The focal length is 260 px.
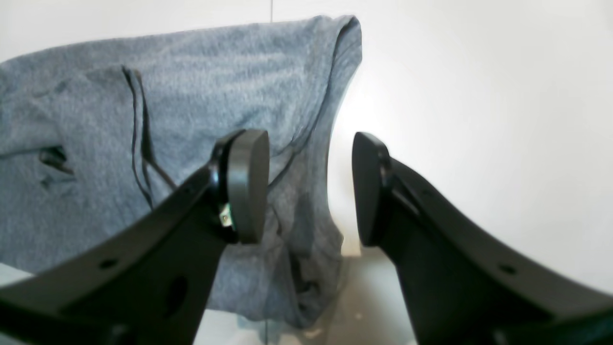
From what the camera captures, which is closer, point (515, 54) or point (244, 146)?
point (244, 146)

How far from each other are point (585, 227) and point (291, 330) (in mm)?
242

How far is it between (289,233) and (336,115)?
10.5 cm

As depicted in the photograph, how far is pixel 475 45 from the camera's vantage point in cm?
21.0

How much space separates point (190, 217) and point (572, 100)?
0.906 feet

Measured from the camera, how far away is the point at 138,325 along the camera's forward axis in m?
0.055

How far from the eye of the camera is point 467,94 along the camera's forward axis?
20.9 cm

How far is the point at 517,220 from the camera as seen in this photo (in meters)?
0.200

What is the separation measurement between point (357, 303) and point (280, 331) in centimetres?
6.9

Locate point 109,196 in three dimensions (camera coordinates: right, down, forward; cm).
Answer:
(-15.9, 1.9, 21.0)

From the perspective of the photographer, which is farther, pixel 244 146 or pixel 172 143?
pixel 172 143

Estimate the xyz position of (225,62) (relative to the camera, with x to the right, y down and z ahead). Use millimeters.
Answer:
(-71, -96, 228)

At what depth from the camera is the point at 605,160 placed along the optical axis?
194 mm

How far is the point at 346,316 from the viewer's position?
21.4 centimetres

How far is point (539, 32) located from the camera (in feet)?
0.669

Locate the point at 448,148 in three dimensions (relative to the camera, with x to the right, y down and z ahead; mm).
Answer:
(113, -20, 209)

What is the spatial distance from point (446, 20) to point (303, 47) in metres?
0.119

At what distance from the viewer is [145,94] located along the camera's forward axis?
223mm

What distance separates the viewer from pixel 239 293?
205 millimetres

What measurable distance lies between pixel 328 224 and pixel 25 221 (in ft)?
0.926

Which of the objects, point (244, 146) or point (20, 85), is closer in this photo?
point (244, 146)
